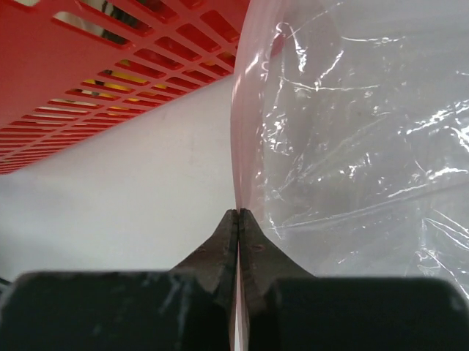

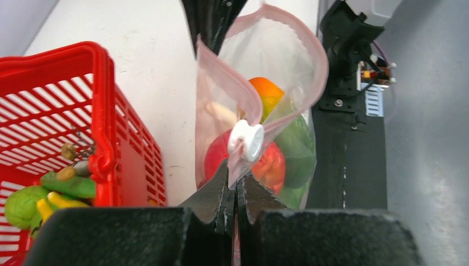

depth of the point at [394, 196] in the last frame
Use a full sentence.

Relative to the camera, the point at [394, 196] in the last frame sits at a depth of 39.9 centimetres.

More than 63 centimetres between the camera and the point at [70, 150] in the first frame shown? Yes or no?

no

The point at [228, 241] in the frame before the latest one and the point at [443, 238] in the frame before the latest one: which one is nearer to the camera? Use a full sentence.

Of the point at [228, 241] in the frame before the latest one and the point at [443, 238] in the frame before the latest one, the one in front from the camera's view is the point at [228, 241] in the frame before the latest one.

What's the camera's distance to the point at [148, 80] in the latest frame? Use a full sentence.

The point at [148, 80] in the latest frame lies at roughly 54.7 centimetres from the camera.

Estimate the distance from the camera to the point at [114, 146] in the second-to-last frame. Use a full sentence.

The distance from the camera to the point at [114, 146] in the second-to-last frame comes out to 33.1 centimetres.

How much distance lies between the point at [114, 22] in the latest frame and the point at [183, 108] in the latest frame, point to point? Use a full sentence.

The direct distance between the point at [114, 22] in the latest frame and the point at [183, 108] in the latest frame works out to 33.6 centimetres.

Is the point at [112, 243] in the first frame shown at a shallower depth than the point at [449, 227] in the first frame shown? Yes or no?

no

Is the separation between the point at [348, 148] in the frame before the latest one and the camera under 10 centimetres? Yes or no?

no

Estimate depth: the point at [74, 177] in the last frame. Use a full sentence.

The distance from the camera to the point at [74, 177] in the last frame comes out to 36.6 centimetres.

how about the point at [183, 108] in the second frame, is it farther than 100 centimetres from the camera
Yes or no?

no

